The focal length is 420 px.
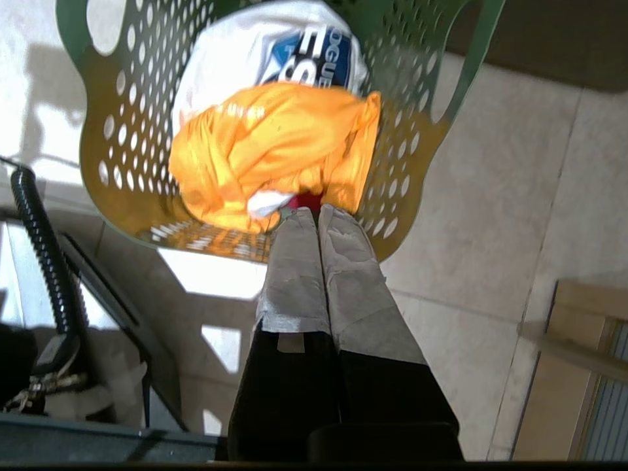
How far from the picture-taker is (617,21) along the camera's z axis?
1.732 feet

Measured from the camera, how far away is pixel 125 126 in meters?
0.396

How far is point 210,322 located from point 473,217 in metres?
0.444

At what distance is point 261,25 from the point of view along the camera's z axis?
1.736 ft

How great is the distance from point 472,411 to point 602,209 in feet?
1.308

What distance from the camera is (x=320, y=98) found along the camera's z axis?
19.87 inches

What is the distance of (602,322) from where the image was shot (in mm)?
635

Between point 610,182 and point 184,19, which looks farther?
point 610,182

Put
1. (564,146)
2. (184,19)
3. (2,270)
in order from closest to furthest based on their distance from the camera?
(2,270)
(184,19)
(564,146)

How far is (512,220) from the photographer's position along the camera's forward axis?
0.710 meters

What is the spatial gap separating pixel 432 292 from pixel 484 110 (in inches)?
11.80

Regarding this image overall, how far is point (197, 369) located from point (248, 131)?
361mm

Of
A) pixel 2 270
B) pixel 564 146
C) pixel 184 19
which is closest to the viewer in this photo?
pixel 2 270

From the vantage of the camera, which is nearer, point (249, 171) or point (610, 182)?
point (249, 171)

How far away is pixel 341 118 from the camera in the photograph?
19.89 inches

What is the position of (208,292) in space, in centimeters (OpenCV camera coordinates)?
(-15.8, 8.5, 62.5)

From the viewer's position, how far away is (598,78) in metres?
0.670

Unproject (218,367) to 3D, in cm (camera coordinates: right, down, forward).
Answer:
(-14.5, 20.0, 63.0)

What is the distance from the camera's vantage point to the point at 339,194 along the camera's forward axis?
521 millimetres

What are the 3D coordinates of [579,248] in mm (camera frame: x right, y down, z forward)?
(443, 22, 736)

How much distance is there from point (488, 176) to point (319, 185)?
32.5cm

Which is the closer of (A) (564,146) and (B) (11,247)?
(B) (11,247)

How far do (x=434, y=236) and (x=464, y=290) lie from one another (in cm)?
10.1
